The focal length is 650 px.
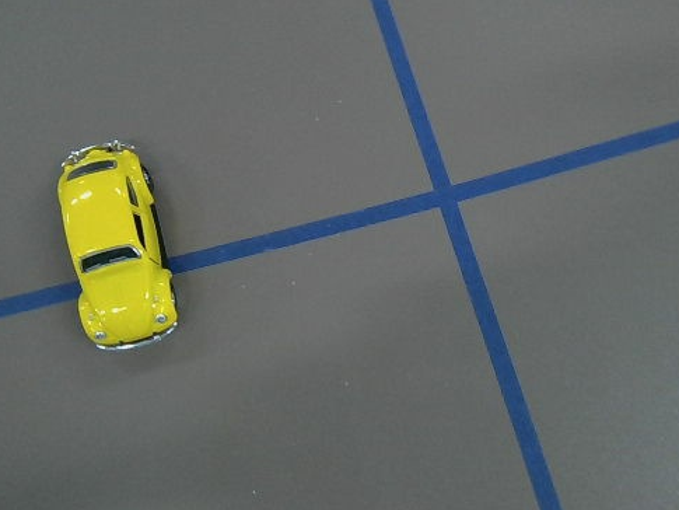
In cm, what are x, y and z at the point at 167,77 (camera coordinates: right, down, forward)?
(-10.2, -10.5, 38.3)

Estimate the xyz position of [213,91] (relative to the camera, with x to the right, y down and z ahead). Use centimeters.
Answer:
(-7.4, -9.6, 38.0)

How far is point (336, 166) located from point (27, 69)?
19.8cm

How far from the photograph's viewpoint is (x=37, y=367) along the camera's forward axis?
13.24 inches

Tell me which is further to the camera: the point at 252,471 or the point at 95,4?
the point at 95,4

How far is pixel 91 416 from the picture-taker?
0.329m

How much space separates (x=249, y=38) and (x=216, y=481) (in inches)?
9.98

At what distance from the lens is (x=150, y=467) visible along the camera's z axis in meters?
0.322

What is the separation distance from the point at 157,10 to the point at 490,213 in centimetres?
23.6

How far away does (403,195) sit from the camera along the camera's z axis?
1.184 feet

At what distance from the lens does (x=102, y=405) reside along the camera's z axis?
0.331m

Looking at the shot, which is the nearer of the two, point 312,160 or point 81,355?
point 81,355

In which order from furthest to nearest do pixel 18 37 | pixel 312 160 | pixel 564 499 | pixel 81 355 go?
pixel 18 37, pixel 312 160, pixel 81 355, pixel 564 499

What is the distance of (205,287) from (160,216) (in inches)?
1.95

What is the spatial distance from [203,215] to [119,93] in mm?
94

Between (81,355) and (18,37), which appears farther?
(18,37)

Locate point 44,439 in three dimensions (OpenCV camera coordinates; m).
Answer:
(-0.152, 0.095, 0.326)

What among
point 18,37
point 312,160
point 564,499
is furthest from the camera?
point 18,37

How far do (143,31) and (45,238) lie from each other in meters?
0.139

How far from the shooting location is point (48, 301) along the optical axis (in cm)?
34.6

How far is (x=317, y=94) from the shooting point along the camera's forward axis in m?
0.379

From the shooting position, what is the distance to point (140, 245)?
314mm

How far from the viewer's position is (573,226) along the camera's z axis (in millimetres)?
354
